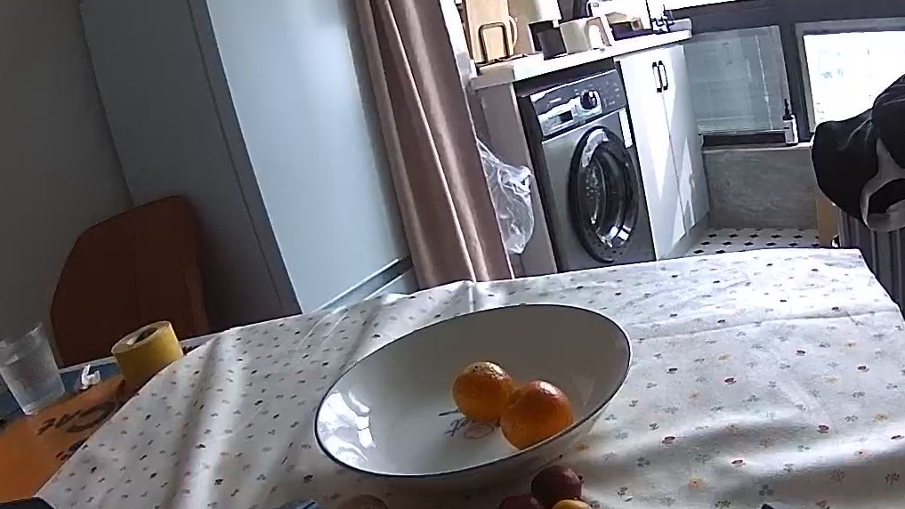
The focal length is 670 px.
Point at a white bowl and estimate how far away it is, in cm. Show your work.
Pixel: (390, 419)
Edges: (322, 448), (629, 350)
Apparent span = √((629 − 322)² + (448 − 350)²) = 322 px
True span ≈ 19.7 cm
Distance = focal length × true span ÷ apparent span = 670 × 19.7 ÷ 322 = 41.0 cm
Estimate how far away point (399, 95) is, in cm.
132.2
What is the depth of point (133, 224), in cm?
121.6
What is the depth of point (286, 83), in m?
1.122
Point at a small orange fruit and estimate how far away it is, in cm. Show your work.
Pixel: (483, 387)
Edges: (468, 417), (495, 364)
Apparent span = √((495 − 468)² + (417 − 364)²) = 59 px
True span ≈ 3.8 cm
Distance = focal length × true span ÷ apparent span = 670 × 3.8 ÷ 59 = 43.2 cm
